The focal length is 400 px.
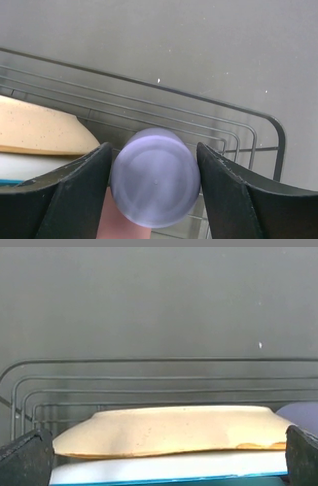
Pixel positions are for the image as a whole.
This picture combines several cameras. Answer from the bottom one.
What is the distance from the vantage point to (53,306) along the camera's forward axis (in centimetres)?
41.9

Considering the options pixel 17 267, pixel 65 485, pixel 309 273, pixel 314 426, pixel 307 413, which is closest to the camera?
pixel 65 485

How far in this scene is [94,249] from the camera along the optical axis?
17.50 inches

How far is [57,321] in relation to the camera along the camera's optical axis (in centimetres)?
41.7

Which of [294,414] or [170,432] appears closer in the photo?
[170,432]

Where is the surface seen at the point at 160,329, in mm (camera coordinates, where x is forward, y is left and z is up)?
(442, -1, 39)

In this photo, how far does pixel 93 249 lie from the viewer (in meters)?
0.44

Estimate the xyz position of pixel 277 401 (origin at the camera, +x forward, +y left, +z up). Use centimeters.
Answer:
(45.5, -13.5, -3.9)

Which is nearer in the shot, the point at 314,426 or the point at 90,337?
the point at 314,426

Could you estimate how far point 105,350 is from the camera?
1.384 ft

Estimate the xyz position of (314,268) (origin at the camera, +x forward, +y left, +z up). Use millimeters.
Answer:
(511, -197, 124)

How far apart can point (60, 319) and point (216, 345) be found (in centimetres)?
17.2

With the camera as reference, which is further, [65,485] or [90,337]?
[90,337]

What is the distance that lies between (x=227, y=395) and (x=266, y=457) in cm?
23.0

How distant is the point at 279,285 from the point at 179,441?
337 mm

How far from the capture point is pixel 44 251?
0.43 m

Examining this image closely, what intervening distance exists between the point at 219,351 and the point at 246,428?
230 mm

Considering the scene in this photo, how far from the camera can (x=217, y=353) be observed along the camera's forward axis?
1.482 feet

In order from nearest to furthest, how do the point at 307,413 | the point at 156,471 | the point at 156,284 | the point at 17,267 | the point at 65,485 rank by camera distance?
the point at 156,471 < the point at 65,485 < the point at 307,413 < the point at 17,267 < the point at 156,284

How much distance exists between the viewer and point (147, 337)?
1.431 feet

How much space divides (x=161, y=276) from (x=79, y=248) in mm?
93

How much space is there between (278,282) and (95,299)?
0.22 meters

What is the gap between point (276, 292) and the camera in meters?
0.49
